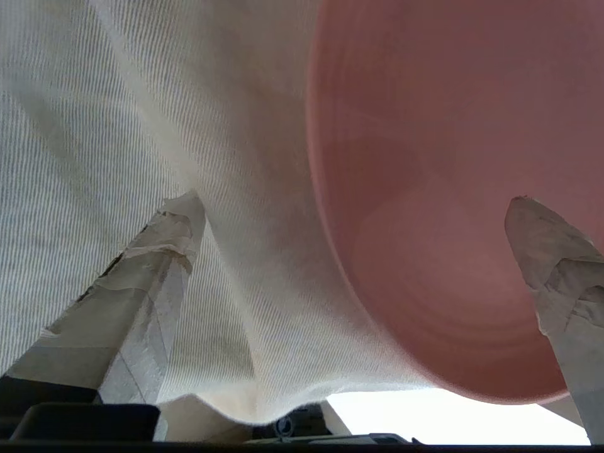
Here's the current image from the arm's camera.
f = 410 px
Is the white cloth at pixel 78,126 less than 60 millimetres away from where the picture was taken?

nope

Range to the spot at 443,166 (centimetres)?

The spot at 443,166 sits about 15.5 centimetres away.

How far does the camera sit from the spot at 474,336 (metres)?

Approximately 0.154 metres.

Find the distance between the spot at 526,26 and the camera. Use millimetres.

It's roughly 161 millimetres from the lens.

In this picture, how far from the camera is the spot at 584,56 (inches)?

Approximately 6.9 inches.

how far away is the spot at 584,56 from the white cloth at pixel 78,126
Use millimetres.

roughly 203 millimetres

